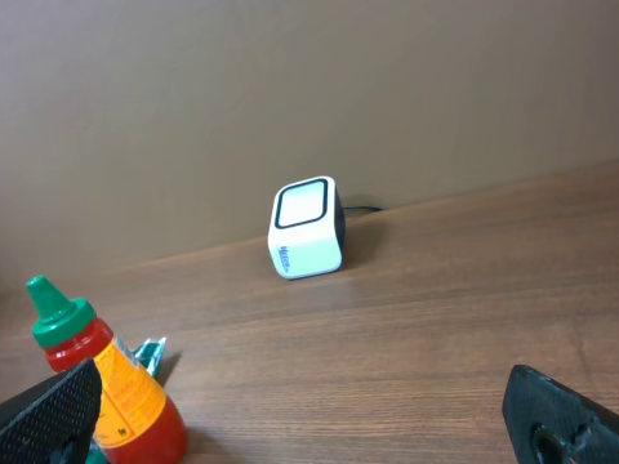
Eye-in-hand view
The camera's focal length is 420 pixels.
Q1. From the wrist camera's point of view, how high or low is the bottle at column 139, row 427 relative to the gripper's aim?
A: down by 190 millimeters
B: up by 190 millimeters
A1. A

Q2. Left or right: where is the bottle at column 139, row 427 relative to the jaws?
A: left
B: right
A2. A

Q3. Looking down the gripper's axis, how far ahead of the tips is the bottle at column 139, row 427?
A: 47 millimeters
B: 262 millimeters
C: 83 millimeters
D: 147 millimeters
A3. D

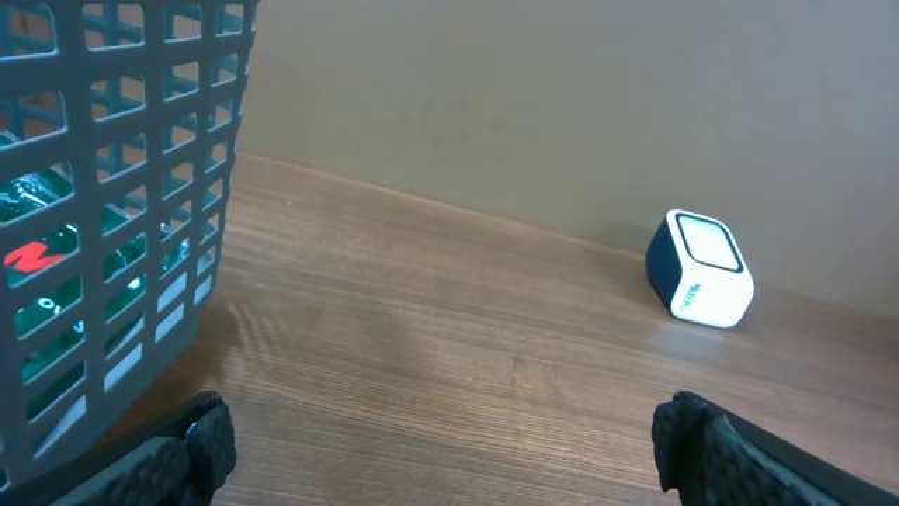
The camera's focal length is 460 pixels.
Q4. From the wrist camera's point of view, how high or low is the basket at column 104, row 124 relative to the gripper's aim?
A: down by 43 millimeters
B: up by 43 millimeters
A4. B

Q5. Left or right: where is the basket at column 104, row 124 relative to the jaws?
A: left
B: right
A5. A

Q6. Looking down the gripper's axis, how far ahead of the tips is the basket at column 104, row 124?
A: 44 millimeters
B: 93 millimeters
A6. B

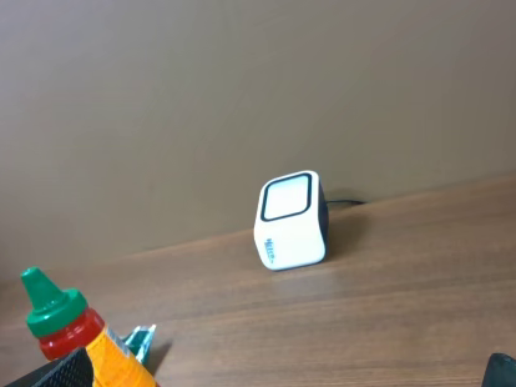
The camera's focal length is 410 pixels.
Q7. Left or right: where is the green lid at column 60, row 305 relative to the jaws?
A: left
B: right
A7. A

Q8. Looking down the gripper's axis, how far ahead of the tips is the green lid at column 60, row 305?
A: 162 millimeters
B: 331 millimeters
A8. A

